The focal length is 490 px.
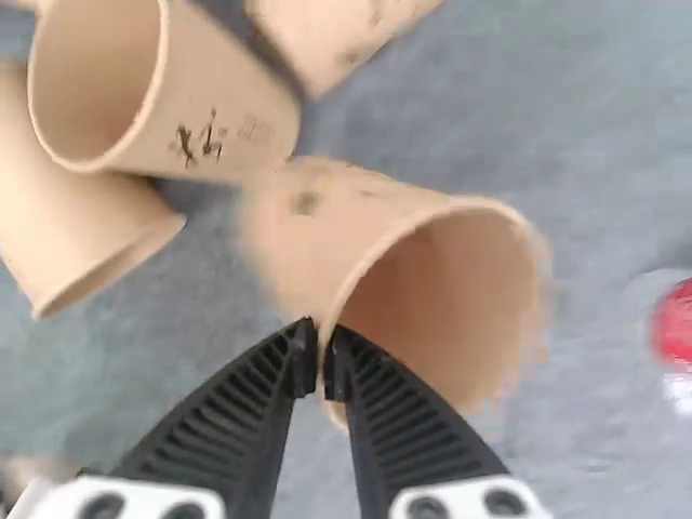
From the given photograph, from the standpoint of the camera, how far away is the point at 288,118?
243mm

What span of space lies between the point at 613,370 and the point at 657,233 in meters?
0.099

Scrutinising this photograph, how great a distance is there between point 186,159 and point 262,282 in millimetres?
102

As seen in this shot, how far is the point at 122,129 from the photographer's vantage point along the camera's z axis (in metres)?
0.198

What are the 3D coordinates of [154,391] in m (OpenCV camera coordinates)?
(-0.111, 0.072, 0.268)

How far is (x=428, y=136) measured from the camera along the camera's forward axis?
282 mm

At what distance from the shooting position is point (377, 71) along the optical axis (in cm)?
26.7

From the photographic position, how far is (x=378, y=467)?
0.085m

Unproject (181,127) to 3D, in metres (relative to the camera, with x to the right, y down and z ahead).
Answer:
(-0.059, -0.045, 0.164)

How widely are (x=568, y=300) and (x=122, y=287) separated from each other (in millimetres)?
272

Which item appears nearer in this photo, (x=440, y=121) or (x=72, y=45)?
(x=72, y=45)

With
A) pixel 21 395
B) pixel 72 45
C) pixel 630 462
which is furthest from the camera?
pixel 630 462

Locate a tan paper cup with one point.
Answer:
[433,293]

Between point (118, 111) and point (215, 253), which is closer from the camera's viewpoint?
point (118, 111)

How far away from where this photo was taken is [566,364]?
1.094 ft

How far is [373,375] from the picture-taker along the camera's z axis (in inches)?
4.32

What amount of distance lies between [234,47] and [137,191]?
7.3 cm

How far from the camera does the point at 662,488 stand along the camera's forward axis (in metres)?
0.373
